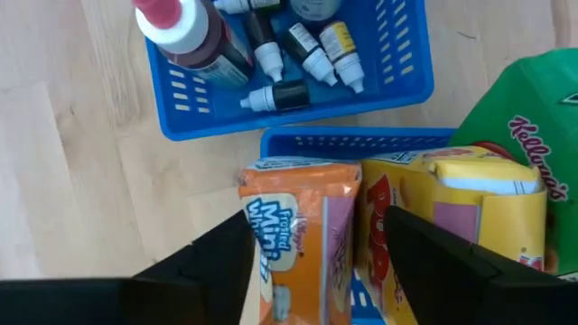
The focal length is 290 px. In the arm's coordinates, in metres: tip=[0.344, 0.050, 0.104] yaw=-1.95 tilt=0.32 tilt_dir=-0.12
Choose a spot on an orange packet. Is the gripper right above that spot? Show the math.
Orange packet: pixel (298, 236)
Going straight down, the gripper lands at: (318, 216)
Gap right in the image ≈ -0.006 m
Gap up in the image ≈ -0.001 m
Image right, in the arm's axes = (cos(yaw), sin(yaw)) = (cos(-1.95), sin(-1.95)) = (-0.370, -0.929)
Image up, in the arm's axes = (-sin(yaw), cos(yaw)) = (0.929, -0.370)
Move = gap right * image right + gap up * image up = -0.006 * (-0.370, -0.929) + (-0.001) * (0.929, -0.370) = (0.001, 0.006) m
Target = tip + move = (0.344, 0.050) + (0.001, 0.006) = (0.345, 0.056) m
Distance to move = sqrt(0.001^2 + 0.006^2) = 0.006 m
Lined up (within 0.02 m)? 0.006 < 0.02, so yes
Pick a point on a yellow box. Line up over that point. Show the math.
Yellow box: pixel (452, 217)
Going straight down, the gripper lands at: (318, 216)
Gap right in the image ≈ 0.040 m
Gap up in the image ≈ 0.005 m
Image right, in the arm's axes = (cos(yaw), sin(yaw)) = (cos(-1.95), sin(-1.95)) = (-0.370, -0.929)
Image up, in the arm's axes = (-sin(yaw), cos(yaw)) = (0.929, -0.370)
Move = gap right * image right + gap up * image up = 0.040 * (-0.370, -0.929) + 0.005 * (0.929, -0.370) = (-0.010, -0.039) m
Target = tip + move = (0.344, 0.050) + (-0.010, -0.039) = (0.334, 0.011) m
Distance to move = sqrt((-0.010)^2 + (-0.039)^2) = 0.040 m
Lined up before the move (within 0.02 m)? 0.040 >= 0.02, so no
